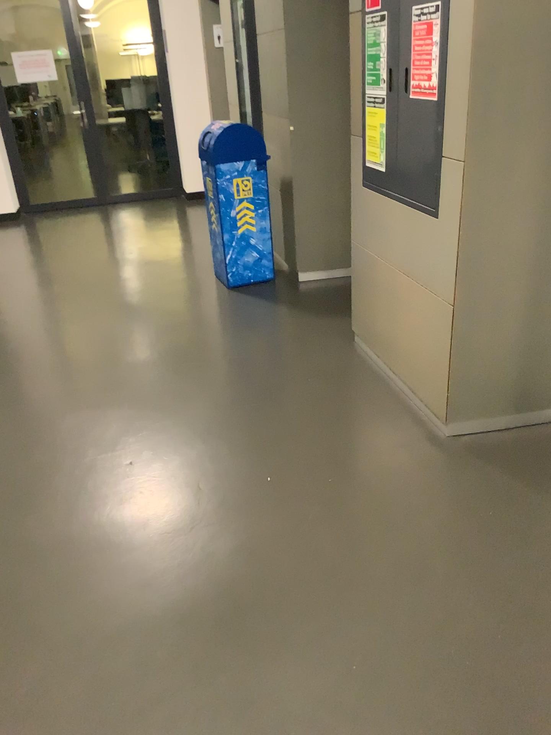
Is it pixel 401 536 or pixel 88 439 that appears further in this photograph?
pixel 88 439

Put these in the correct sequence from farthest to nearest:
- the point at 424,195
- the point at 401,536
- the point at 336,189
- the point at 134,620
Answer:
the point at 336,189
the point at 424,195
the point at 401,536
the point at 134,620

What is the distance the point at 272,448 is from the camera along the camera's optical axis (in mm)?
2512

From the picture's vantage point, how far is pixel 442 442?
2461 millimetres

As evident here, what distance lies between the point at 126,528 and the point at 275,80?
3.03 m

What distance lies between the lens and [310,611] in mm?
1753

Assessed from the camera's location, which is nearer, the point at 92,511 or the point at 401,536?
the point at 401,536

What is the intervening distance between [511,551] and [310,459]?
2.68 feet

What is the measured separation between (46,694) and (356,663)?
807mm

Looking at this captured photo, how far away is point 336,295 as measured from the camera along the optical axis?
162 inches

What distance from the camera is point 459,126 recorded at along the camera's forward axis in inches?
77.0

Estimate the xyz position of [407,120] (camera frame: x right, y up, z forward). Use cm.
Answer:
(51, 92, 234)

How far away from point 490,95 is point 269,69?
234 centimetres

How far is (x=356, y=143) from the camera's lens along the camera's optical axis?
306 centimetres

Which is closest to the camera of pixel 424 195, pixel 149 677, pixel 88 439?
pixel 149 677

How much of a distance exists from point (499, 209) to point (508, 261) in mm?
191

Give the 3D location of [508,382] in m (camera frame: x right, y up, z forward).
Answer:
(0.92, -0.09, 2.40)

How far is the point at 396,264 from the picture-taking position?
8.69ft

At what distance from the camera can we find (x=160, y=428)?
8.87ft

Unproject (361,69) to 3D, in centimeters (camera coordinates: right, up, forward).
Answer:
(38, 127, 267)

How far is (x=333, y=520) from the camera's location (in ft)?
6.86

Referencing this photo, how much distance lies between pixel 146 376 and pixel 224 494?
1105 mm

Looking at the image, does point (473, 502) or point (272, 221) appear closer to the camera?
point (473, 502)
